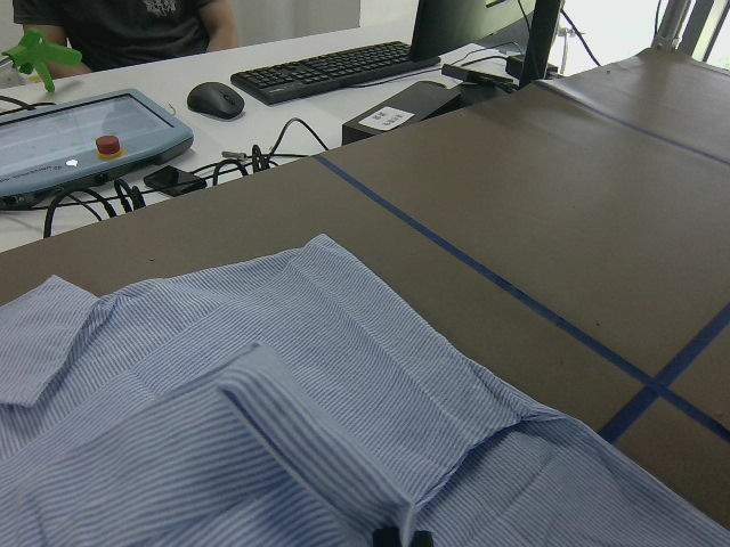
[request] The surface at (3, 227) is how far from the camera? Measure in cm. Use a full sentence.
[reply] Seen from the camera, the surface at (3, 227) lies at a depth of 62.4cm.
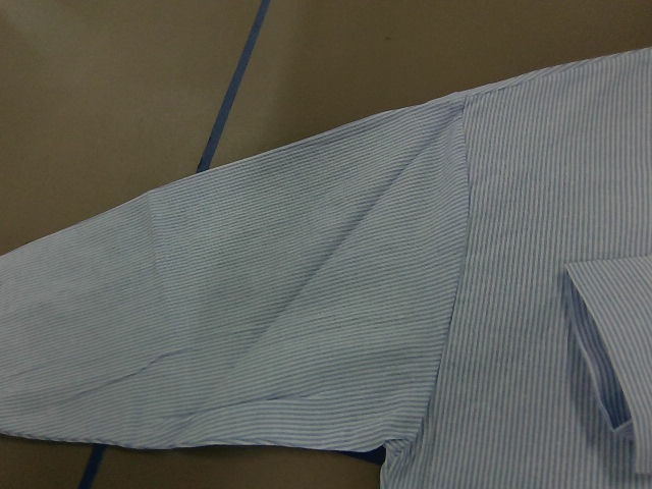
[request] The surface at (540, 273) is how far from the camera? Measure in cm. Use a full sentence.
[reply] Seen from the camera, the surface at (540, 273) lies at a depth of 25.7cm.
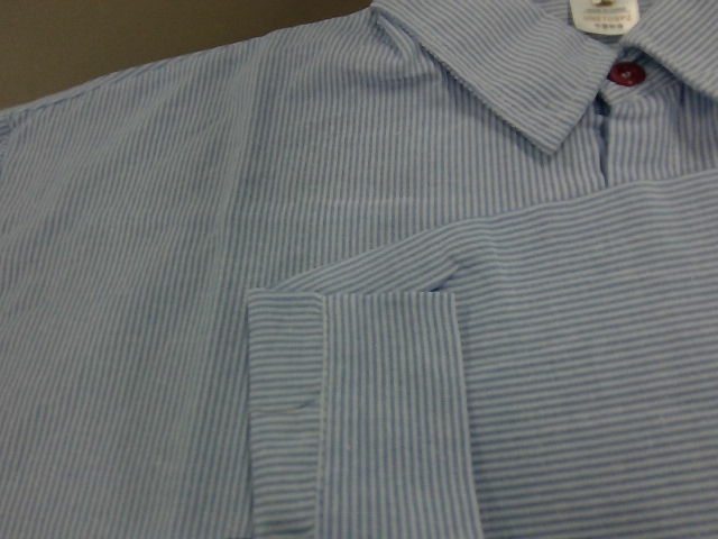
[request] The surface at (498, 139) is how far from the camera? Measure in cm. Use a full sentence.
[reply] Seen from the camera, the surface at (498, 139) lies at a depth of 19.5cm.
